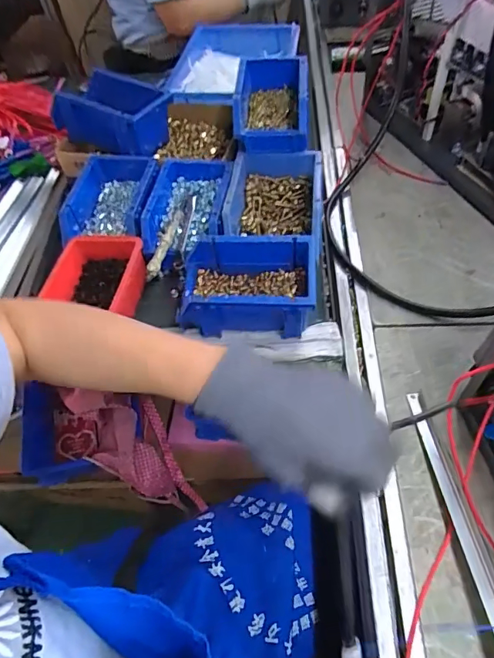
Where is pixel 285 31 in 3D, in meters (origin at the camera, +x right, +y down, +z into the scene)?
(0.082, -0.574, 0.923)

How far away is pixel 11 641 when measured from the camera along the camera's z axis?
0.613 ft

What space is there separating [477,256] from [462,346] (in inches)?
6.83

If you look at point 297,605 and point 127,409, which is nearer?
point 297,605

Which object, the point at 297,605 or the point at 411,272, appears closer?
the point at 297,605

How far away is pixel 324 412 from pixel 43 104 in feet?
2.646

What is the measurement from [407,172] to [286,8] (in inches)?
32.64

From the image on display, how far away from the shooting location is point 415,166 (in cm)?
76.3

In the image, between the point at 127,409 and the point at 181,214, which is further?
the point at 127,409

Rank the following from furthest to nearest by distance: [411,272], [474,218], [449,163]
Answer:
[449,163]
[474,218]
[411,272]

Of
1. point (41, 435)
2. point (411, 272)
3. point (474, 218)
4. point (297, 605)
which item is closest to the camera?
point (297, 605)

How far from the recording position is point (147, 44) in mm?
1276

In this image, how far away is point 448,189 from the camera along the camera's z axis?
73.3cm

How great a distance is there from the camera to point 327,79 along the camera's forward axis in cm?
100.3

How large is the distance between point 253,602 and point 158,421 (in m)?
0.438

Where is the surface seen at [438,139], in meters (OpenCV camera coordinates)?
(0.347, -0.332, 0.801)

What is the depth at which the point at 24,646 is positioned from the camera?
0.190m

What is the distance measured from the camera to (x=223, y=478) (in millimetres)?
800

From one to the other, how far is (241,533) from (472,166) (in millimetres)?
680

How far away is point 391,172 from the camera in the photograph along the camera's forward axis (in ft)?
2.493

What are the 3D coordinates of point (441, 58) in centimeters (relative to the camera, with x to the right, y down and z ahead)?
(30.4, -41.0, 70.6)

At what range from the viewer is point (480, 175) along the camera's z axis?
2.383ft

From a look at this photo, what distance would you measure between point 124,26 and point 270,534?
1.333m
